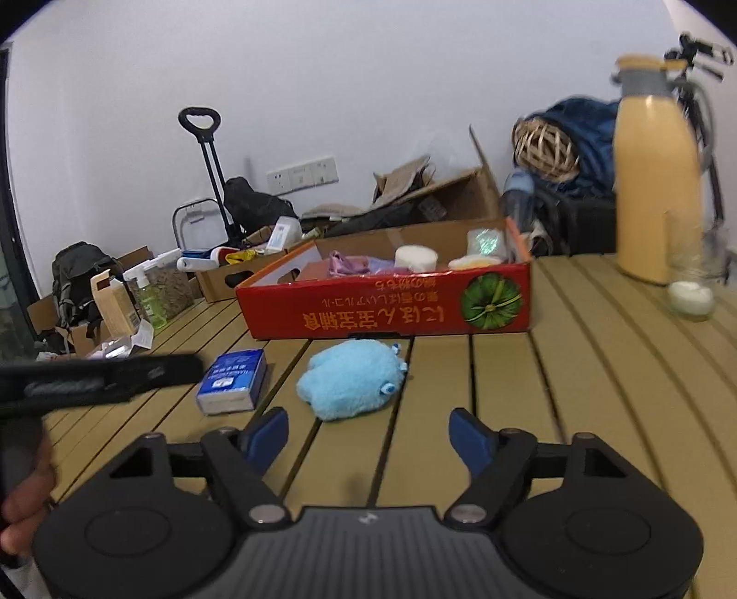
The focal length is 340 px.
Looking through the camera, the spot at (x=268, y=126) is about 99.1 cm away.
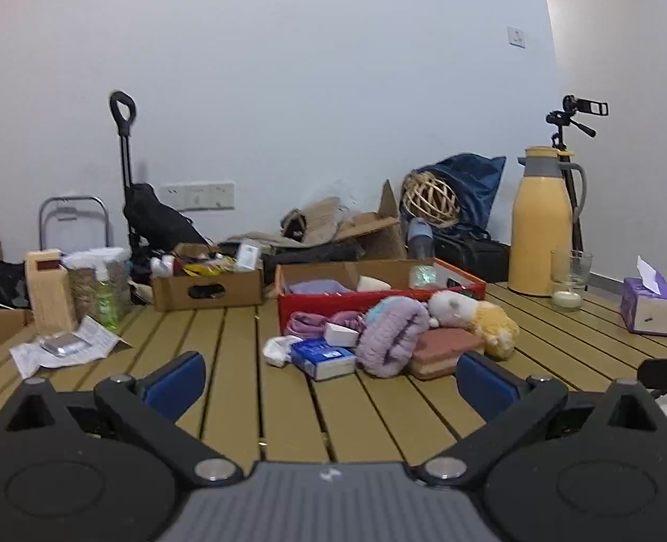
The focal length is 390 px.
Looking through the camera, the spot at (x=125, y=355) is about 50.2 cm away.
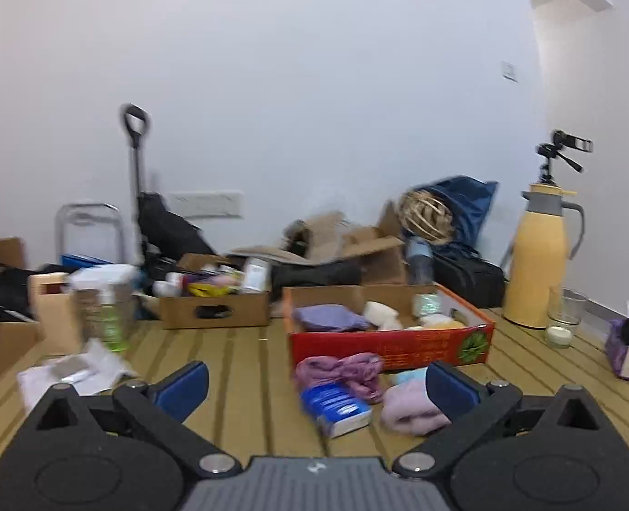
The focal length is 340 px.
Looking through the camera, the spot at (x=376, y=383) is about 42.0 cm away.
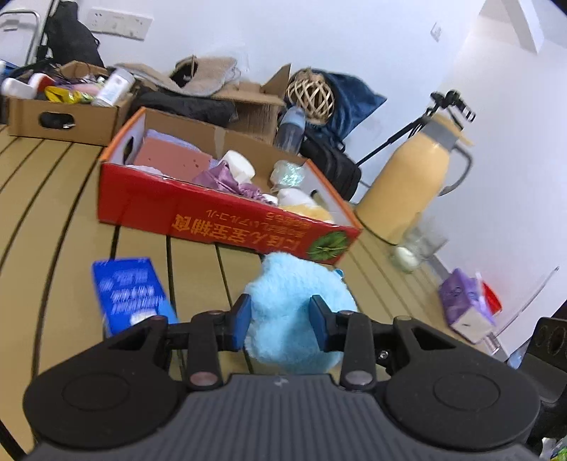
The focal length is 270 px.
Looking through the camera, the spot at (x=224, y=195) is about 25.4 cm away.
